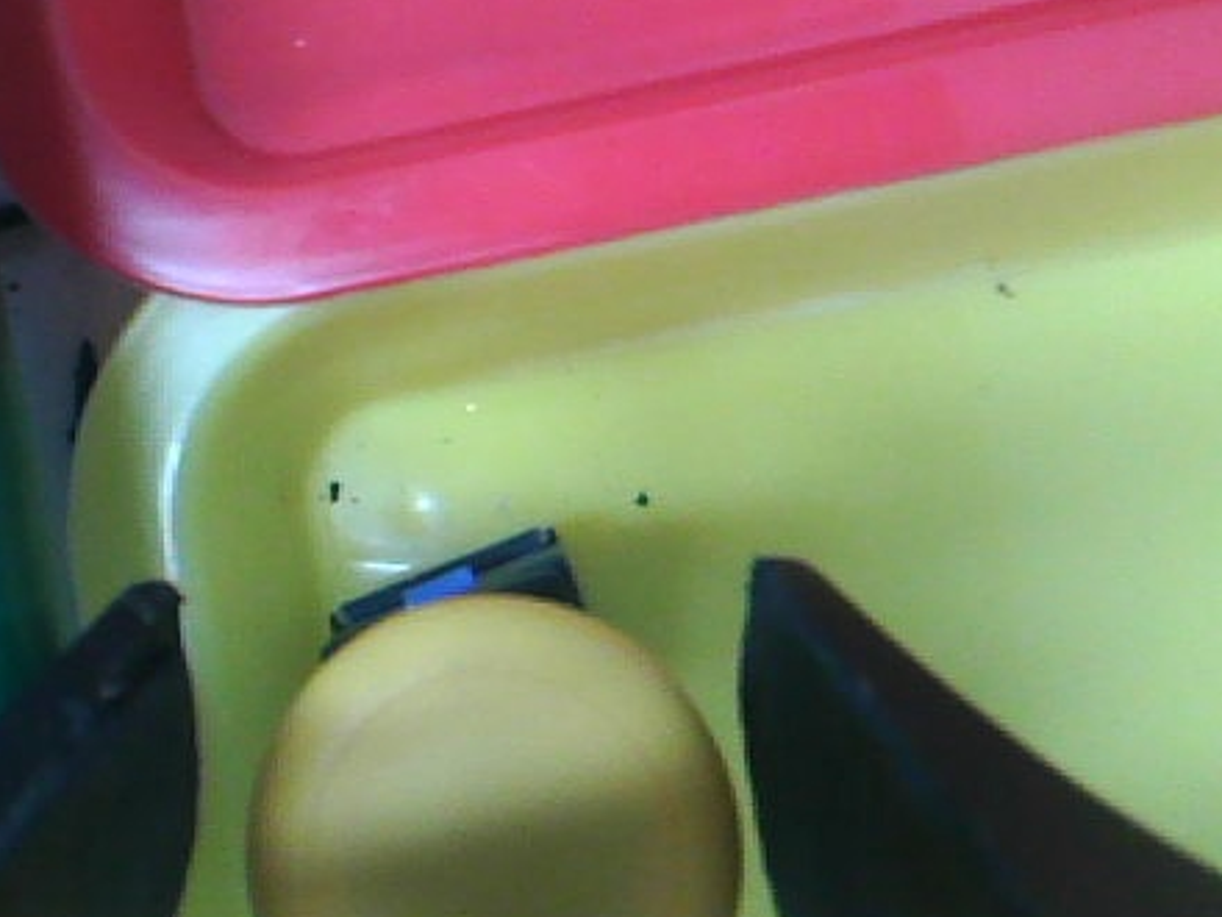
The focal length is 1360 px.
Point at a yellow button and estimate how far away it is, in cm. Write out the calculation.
Location: (495, 821)
Edge pixels: (256, 798), (731, 798)
Apparent span = 731 - 256 = 475 px
Actual span ≈ 3.8 cm
Depth = focal length * actual span / apparent span = 1360 * 3.8 / 475 = 10.9 cm
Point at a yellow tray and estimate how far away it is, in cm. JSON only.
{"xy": [1037, 393], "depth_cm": 18.7}
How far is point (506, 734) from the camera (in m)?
0.106
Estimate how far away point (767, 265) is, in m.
0.171
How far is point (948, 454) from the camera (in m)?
0.186
